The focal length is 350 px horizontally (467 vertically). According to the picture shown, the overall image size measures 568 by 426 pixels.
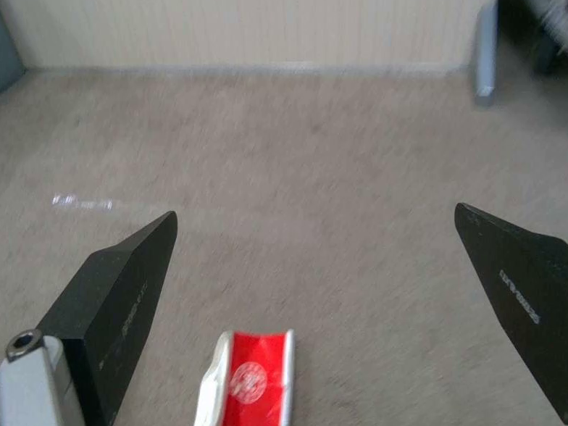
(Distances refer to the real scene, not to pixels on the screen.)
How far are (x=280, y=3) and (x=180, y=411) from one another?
658mm

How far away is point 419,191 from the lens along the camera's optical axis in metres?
0.590

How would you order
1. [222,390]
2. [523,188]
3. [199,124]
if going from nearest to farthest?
[222,390] < [523,188] < [199,124]

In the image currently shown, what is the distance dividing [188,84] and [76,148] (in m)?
0.280

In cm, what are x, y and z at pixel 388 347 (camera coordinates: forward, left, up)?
(43.3, -12.9, -12.4)

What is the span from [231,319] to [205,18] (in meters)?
0.595

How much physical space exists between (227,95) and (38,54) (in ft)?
1.924

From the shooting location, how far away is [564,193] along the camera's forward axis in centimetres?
55.7

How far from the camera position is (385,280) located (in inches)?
19.34

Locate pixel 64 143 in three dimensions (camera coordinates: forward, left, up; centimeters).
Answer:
(77.6, 47.9, 11.3)

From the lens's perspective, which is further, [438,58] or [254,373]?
[438,58]

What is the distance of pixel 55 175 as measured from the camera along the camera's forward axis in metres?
0.711

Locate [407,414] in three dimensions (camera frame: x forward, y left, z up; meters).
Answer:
(0.385, -0.136, -0.166)

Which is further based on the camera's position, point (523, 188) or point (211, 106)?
point (211, 106)

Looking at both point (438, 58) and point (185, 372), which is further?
point (438, 58)

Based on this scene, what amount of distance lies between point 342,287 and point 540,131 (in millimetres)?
472

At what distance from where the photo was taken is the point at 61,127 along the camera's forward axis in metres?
0.814

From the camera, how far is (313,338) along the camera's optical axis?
1.482 feet

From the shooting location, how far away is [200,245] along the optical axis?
0.565 meters

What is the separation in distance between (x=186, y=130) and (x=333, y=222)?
0.376 meters

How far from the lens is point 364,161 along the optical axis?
646mm

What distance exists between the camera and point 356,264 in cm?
51.3

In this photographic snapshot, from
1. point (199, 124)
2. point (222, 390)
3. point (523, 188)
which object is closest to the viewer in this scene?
point (222, 390)
